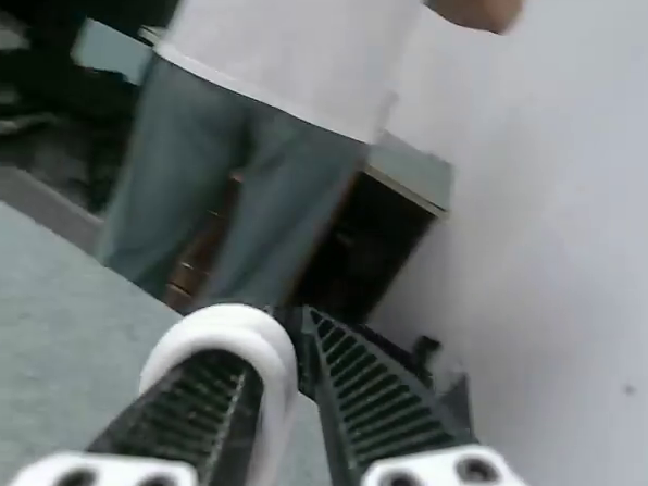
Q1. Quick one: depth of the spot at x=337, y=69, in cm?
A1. It's about 80.8 centimetres away.

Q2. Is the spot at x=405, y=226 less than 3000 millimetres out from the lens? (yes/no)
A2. yes

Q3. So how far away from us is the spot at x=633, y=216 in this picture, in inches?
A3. 41.3 inches from the camera.

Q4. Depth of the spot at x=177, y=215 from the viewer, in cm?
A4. Around 95.1 centimetres.

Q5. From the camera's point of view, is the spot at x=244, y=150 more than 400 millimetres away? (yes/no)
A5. yes

